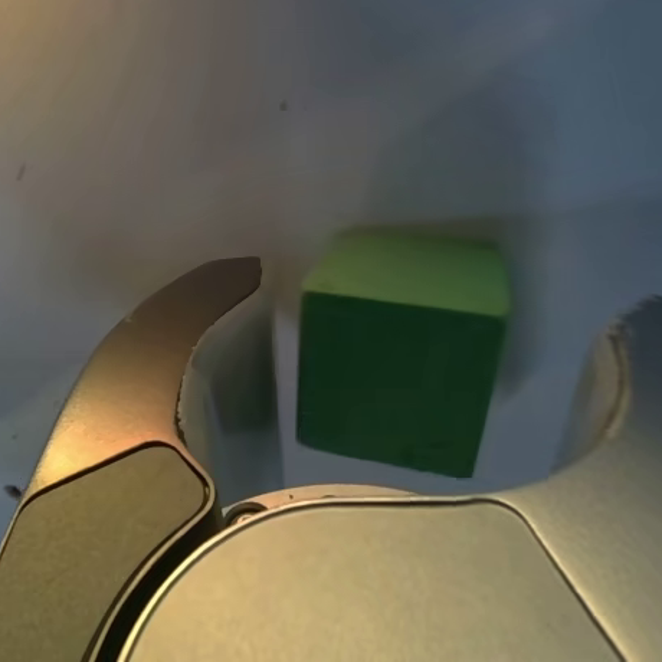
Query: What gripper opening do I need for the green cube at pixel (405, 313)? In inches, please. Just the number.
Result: 1.4
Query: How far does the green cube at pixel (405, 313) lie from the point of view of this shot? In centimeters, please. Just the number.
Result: 10.1
